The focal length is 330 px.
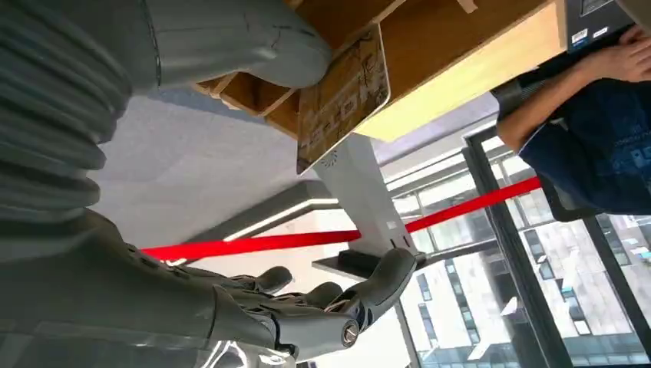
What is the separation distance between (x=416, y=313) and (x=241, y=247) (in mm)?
3043

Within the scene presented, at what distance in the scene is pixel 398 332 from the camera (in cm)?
360.5

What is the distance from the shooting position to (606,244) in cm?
262.9

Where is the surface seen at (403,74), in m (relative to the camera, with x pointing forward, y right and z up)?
(0.143, 0.033, 0.049)

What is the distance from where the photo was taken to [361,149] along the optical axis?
56.39 inches

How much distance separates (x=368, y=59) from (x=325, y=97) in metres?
0.026

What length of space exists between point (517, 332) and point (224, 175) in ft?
10.140

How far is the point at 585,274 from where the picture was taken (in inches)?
111.73

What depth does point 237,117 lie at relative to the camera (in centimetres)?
207.4

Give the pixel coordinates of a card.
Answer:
[344, 95]

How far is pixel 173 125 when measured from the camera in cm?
199.1

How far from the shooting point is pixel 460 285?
3345mm

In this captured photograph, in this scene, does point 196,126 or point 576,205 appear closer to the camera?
point 576,205

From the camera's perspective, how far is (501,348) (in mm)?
3166

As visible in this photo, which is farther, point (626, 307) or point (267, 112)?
point (626, 307)

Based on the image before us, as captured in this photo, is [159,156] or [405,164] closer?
[159,156]

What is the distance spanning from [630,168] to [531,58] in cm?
47.2

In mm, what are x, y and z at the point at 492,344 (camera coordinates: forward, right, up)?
(3204, 1612, -1541)
